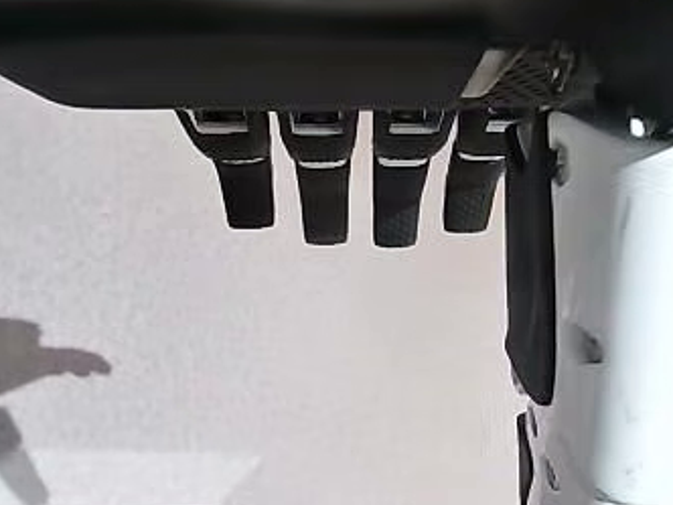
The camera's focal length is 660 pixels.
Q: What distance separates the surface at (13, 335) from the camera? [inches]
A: 25.1 in
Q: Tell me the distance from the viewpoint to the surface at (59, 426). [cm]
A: 64.0 cm
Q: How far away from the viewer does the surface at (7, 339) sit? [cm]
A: 63.3 cm
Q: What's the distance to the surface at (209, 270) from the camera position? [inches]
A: 31.1 in
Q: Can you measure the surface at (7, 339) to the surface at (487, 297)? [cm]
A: 73.4 cm
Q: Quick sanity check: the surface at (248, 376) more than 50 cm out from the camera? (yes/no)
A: Yes
